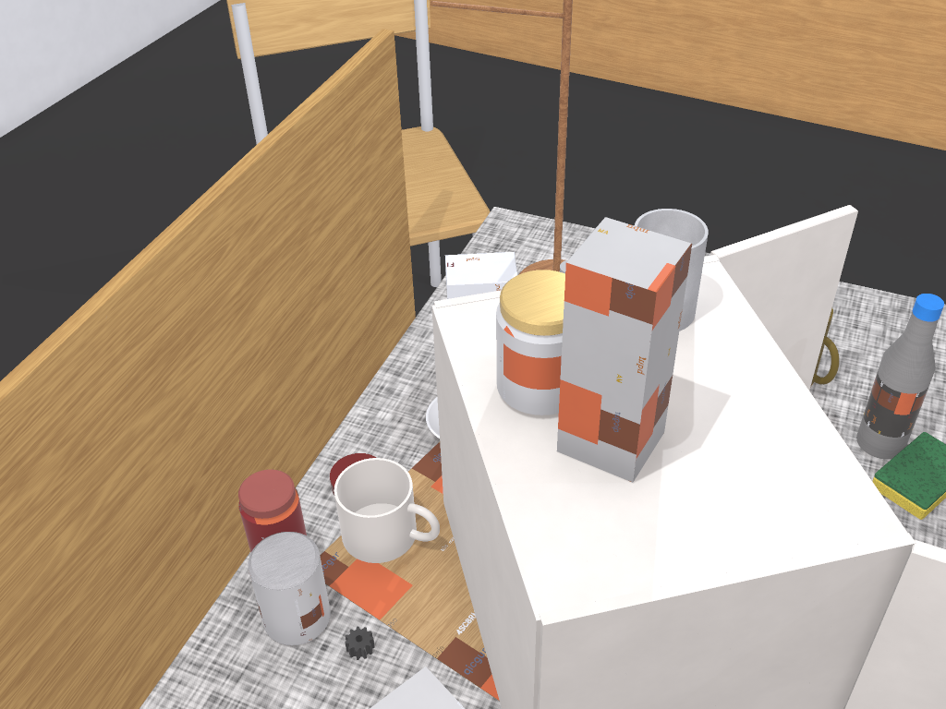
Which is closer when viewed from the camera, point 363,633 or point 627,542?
point 627,542

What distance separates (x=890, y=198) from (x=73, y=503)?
2.53 m

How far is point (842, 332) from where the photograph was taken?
1490 millimetres

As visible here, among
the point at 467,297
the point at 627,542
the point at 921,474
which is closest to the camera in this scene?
the point at 627,542

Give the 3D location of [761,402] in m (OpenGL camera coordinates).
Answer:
(0.263, -0.043, -0.948)

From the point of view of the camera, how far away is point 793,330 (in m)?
1.26

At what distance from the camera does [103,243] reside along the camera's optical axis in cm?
290.3

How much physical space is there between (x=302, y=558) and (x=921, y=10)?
2.66 meters

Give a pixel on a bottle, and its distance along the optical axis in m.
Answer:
(901, 383), 1.226 m

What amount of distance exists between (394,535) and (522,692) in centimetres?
31.5

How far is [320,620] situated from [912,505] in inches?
27.67

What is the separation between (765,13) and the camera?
3167 mm

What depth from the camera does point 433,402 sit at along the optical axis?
1.37 m

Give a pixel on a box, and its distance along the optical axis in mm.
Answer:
(620, 344), 791 mm

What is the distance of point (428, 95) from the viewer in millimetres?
2359

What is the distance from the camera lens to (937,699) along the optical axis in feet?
3.01

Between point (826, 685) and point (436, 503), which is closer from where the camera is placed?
point (826, 685)

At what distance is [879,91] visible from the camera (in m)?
3.16

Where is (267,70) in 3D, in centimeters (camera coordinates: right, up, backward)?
(-72.2, 99.7, -365.6)
